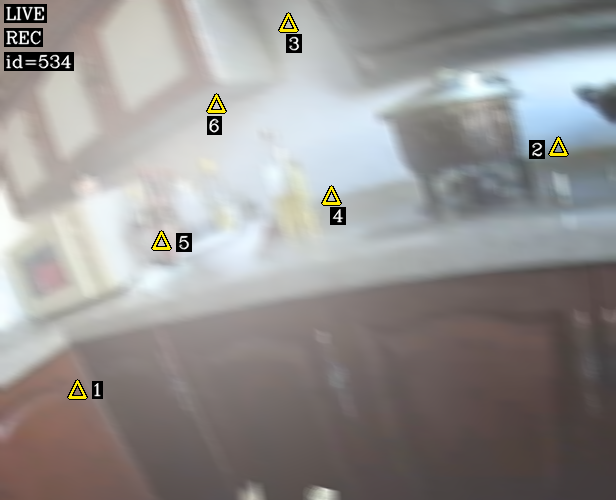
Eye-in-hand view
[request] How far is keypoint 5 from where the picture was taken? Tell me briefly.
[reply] Roughly 1.26 metres.
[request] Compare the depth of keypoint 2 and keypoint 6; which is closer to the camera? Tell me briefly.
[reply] Keypoint 2, I think.
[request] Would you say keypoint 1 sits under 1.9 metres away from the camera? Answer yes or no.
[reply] yes
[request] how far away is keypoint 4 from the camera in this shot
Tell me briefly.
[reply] Approximately 1.31 metres.
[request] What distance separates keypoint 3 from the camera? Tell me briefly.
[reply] 1.23 metres, roughly.
